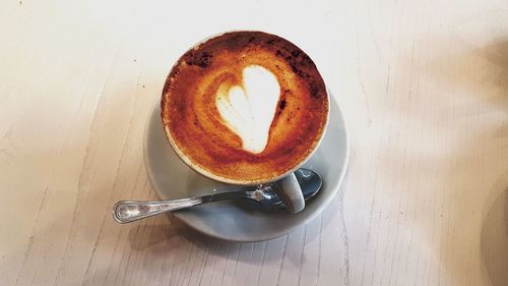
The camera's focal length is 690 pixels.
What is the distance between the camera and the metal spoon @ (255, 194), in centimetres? 45.0
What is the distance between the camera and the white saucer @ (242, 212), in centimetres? 45.2
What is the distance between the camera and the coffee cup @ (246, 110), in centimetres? 44.4
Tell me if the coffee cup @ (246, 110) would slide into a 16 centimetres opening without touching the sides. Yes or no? yes
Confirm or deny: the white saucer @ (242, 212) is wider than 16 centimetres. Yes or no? no
